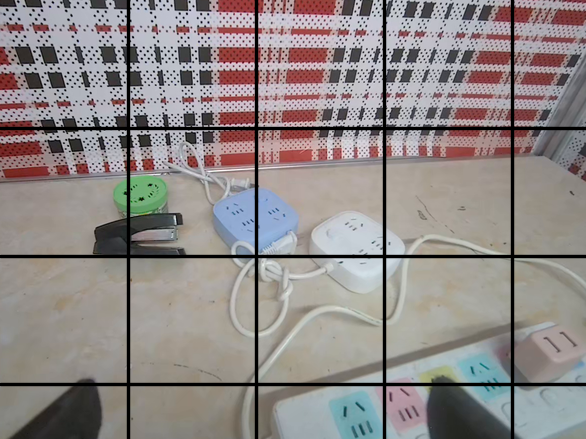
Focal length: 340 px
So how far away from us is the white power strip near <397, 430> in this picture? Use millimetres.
Close to 256 mm.
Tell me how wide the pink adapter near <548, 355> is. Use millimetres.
About 52 mm across.
